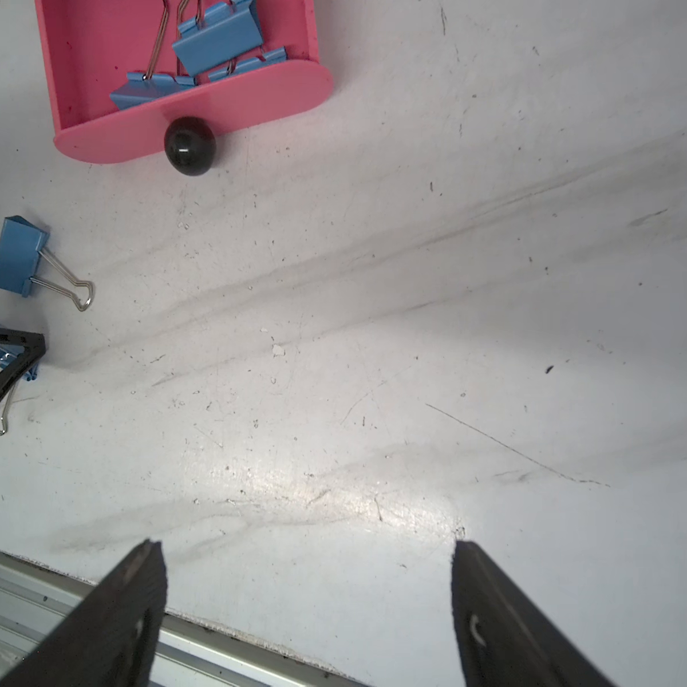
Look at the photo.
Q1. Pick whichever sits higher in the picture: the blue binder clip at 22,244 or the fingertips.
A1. the blue binder clip at 22,244

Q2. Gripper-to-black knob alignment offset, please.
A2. left by 71 mm and up by 87 mm

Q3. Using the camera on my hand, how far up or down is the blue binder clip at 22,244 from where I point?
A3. up by 23 mm

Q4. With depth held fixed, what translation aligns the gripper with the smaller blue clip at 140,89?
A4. left by 110 mm and up by 114 mm

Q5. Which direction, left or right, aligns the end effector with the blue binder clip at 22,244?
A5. left

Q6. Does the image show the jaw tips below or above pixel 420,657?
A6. above

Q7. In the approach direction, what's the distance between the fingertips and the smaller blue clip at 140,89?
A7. 224 mm

